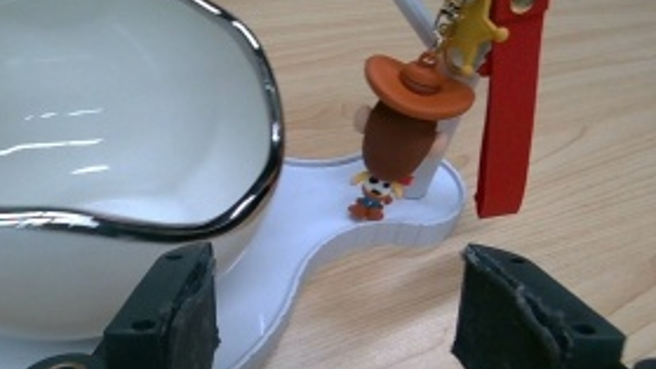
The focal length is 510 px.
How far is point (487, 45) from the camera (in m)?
0.173
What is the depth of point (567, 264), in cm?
24.9
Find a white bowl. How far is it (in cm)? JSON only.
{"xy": [38, 116], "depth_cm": 19.7}
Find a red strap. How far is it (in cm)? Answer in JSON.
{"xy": [511, 62], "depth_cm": 17.7}
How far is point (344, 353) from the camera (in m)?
0.203
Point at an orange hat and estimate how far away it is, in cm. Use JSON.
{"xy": [422, 95], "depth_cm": 18.1}
